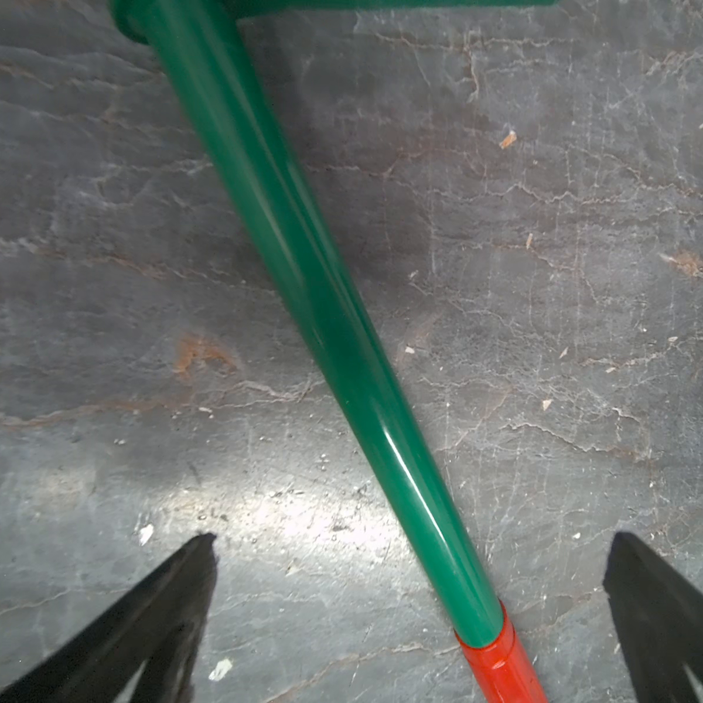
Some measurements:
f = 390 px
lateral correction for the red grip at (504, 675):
right
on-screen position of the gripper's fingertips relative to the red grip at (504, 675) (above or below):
above
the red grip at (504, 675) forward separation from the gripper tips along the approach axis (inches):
1.1
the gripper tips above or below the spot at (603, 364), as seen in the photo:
below
